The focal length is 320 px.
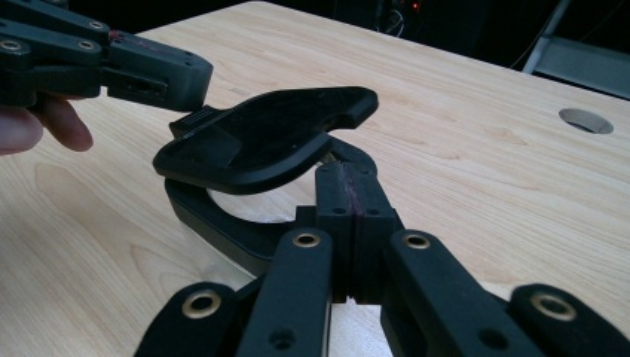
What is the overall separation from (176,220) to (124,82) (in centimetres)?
11.0

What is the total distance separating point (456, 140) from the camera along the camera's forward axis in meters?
0.301

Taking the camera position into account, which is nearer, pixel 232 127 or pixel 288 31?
pixel 232 127

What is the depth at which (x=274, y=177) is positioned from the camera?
5.08 inches

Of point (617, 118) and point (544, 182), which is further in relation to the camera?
point (617, 118)

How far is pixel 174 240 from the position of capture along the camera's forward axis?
207 mm

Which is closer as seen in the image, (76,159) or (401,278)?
(401,278)

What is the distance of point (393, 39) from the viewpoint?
0.486 meters

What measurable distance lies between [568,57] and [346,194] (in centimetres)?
163.1

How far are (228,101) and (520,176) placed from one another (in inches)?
11.03

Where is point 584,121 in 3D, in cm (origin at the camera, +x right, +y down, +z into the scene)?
(28.3, -6.0, 33.6)

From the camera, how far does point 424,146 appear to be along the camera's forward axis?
0.959ft

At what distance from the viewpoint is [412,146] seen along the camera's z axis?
292mm

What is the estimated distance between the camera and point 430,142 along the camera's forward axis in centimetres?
29.8

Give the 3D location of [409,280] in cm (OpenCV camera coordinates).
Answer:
(1.8, 1.9, 6.1)

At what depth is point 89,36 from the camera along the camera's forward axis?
13.7cm

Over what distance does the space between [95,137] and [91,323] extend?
17.7 centimetres
